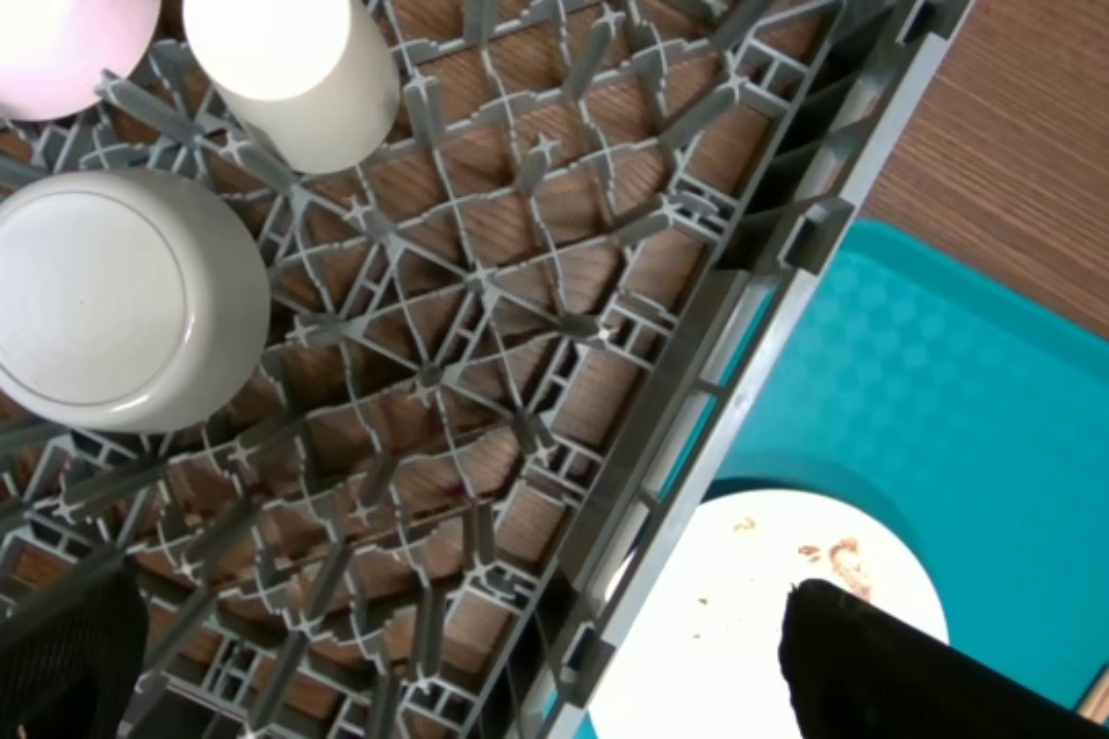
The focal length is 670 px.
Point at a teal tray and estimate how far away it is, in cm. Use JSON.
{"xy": [939, 412], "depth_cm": 35.1}
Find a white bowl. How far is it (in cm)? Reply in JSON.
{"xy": [116, 274], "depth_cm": 25.0}
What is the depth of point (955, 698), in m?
0.064
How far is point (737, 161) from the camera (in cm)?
33.4
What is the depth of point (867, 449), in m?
0.353
